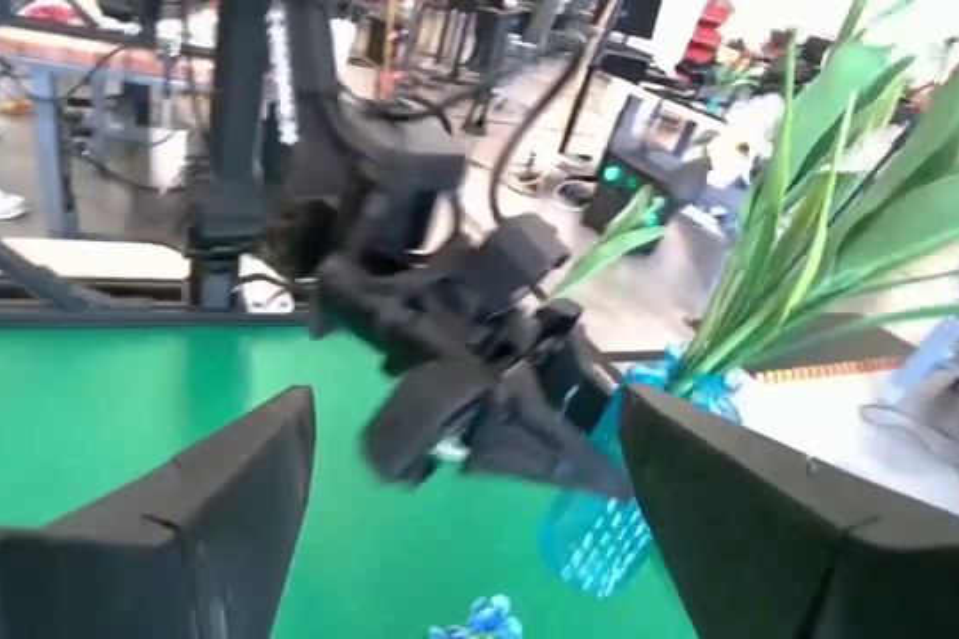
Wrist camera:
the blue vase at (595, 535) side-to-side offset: Right: 92 millimetres
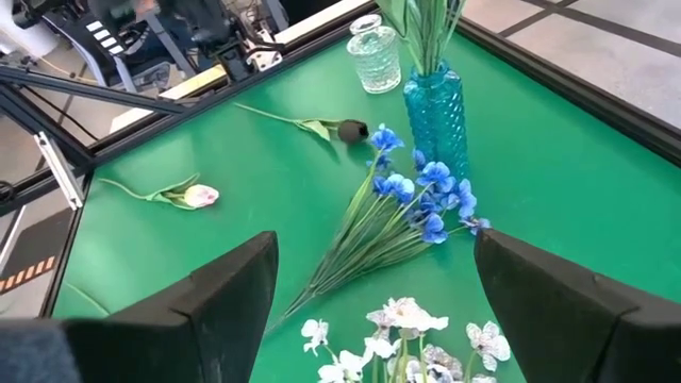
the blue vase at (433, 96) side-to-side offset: Right: 73 millimetres
